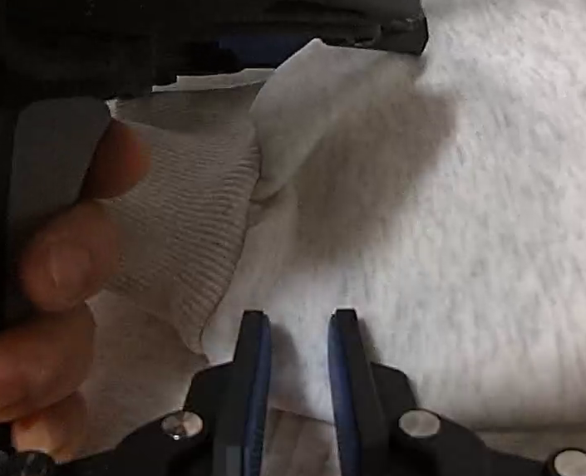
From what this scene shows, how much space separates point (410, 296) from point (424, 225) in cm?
1.8

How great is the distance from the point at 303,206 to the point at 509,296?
0.067 meters

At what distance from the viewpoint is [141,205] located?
0.147 m

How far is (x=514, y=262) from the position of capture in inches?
3.98

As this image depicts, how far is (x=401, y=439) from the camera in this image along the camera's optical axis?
3.06 inches

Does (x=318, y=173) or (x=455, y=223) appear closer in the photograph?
(x=455, y=223)

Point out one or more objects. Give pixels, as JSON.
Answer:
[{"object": "ribbed cuff", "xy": [188, 204]}]

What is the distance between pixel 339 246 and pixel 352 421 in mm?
56

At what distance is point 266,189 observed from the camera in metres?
0.155

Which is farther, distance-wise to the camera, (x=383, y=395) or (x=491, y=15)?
(x=491, y=15)

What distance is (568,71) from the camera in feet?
0.374

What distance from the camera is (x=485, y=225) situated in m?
0.109

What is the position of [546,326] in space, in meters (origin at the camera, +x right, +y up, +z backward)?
(0.050, -0.018, -0.090)

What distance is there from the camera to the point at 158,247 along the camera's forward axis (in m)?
0.144

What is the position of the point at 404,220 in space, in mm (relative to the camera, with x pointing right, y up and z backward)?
(27, 4, -123)

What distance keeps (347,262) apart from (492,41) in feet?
0.251

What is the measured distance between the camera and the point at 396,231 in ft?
0.405

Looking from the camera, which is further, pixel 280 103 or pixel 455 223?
pixel 280 103
